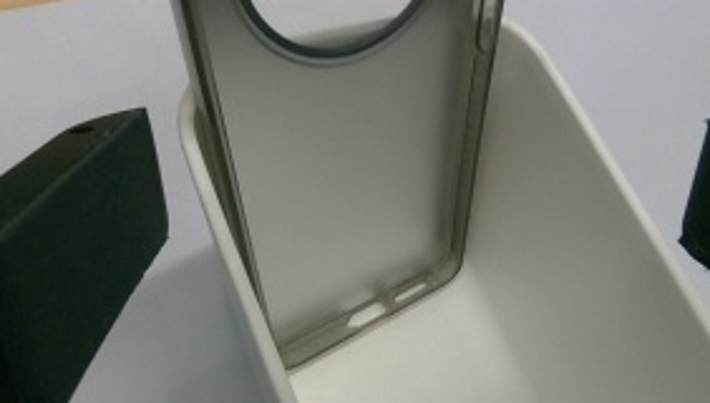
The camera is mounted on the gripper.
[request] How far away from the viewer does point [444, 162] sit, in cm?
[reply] It's about 17.6 centimetres away.
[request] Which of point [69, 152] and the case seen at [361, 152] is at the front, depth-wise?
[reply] point [69, 152]
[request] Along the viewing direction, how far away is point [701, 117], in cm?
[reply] About 27.6 centimetres from the camera.
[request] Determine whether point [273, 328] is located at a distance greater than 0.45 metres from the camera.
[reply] no
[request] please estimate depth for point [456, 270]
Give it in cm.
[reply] It's about 20.9 centimetres away.
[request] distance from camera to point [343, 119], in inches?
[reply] Approximately 5.6 inches.
